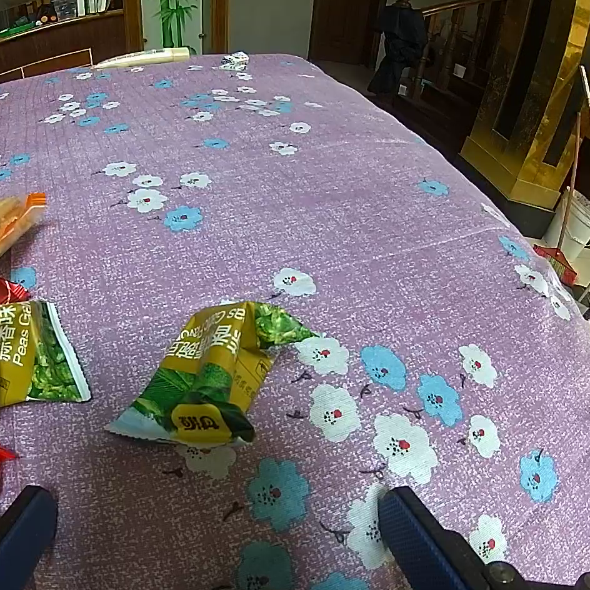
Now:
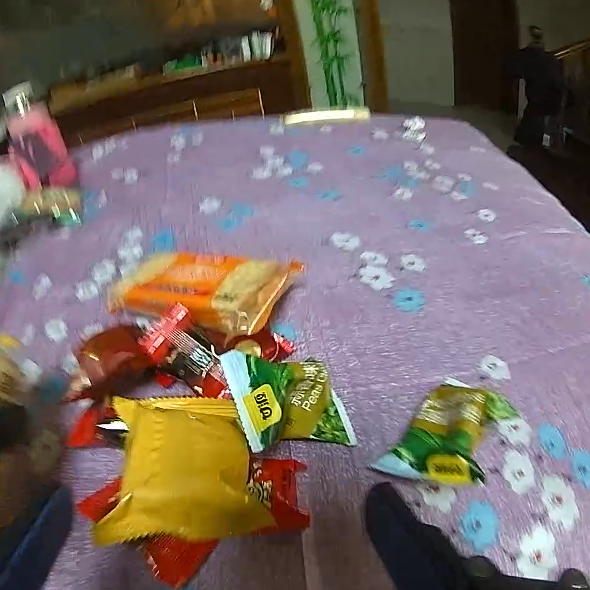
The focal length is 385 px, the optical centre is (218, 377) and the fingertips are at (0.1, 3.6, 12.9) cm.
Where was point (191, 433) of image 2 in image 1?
out of view
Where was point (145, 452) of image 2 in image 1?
out of view
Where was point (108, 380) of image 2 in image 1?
out of view
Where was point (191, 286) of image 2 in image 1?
out of view
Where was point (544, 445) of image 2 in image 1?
[372, 373]
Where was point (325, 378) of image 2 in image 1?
[34, 320]
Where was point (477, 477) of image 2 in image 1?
[241, 429]
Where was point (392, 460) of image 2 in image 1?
[134, 417]
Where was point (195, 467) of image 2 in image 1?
out of view
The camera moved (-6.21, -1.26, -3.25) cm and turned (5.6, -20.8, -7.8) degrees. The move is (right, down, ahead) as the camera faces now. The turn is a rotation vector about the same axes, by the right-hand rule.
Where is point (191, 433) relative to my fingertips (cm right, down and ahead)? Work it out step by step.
Match in image 1: out of view, so can't triangulate
Depth ~ 15.1 cm
Right of the camera = (x - centre x) * depth / focal length = (191 - 218) * 15.1 / 385 = -1.1 cm
Down from the camera = (y - centre y) * depth / focal length = (433 - 377) * 15.1 / 385 = 2.2 cm
Offset = (right, down, depth) - fingertips = (-1.1, 2.2, 15.1) - (0.1, 3.6, 12.9) = (-1.2, -1.4, 2.2) cm
Would closing now pinch that exact spot? no
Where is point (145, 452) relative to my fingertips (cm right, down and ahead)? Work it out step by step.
Match in image 1: out of view, so can't triangulate
Depth ~ 14.3 cm
Right of the camera = (x - centre x) * depth / focal length = (145 - 218) * 14.3 / 385 = -2.7 cm
Down from the camera = (y - centre y) * depth / focal length = (452 - 377) * 14.3 / 385 = 2.8 cm
Offset = (right, down, depth) - fingertips = (-2.7, 2.8, 14.3) - (0.1, 3.6, 12.9) = (-2.8, -0.8, 1.4) cm
Would closing now pinch that exact spot? no
